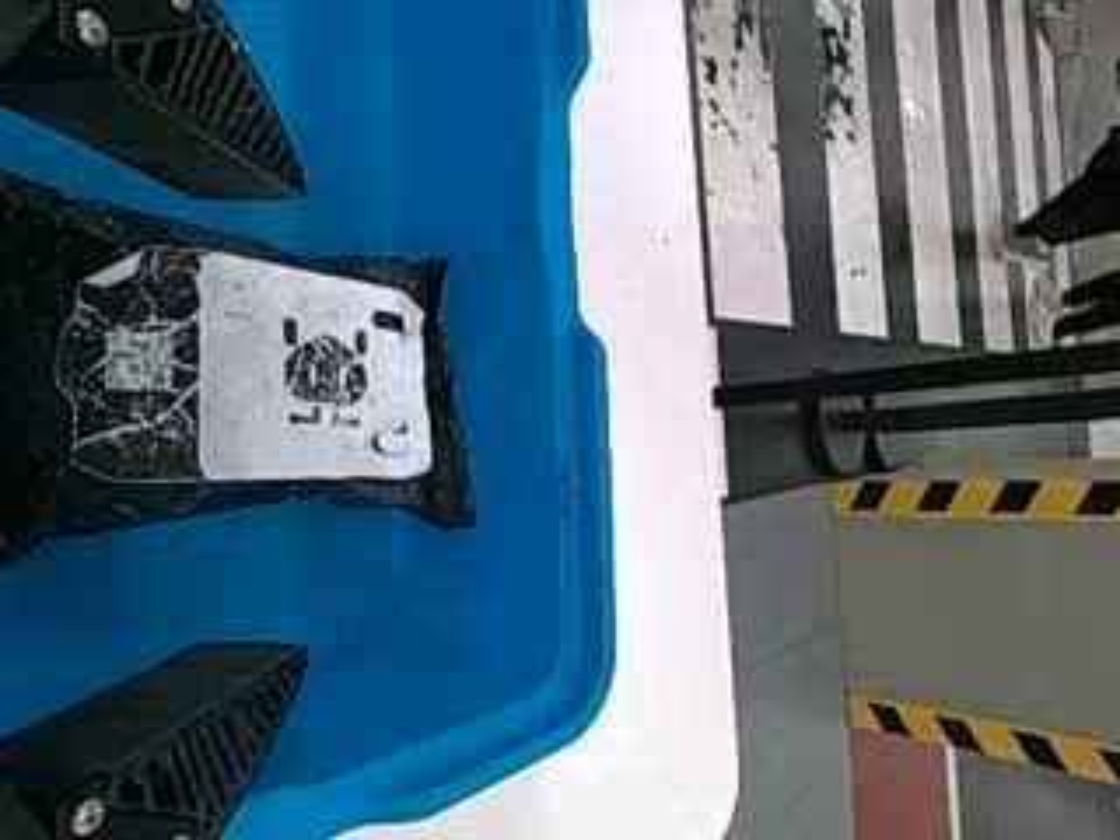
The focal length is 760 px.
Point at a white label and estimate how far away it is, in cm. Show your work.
Location: (243, 362)
Edge pixels: (57, 367), (421, 361)
Span in pixels = sqrt((421 - 57)^2 + (367 - 361)^2) = 364 px
Physical span ≈ 9.2 cm
Distance = focal length * physical span / span in pixels = 760 * 9.2 / 364 = 19.2 cm
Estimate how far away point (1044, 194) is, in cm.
489.6
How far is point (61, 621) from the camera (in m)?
0.192
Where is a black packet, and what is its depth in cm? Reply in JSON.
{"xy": [96, 449], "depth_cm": 16.5}
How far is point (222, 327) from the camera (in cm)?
18.1
